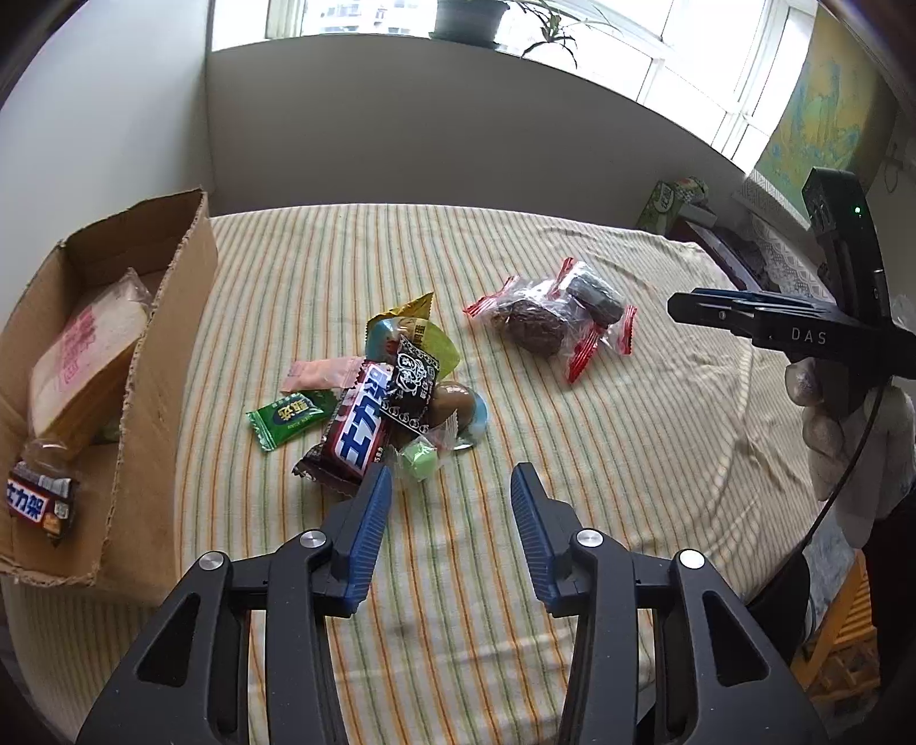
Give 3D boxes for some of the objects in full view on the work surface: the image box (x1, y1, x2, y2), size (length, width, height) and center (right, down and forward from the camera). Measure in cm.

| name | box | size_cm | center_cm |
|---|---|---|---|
| pink candy wrapper | [280, 356, 363, 394] | [4.2, 1.8, 1.7] | [-7.1, 0.1, 17.2] |

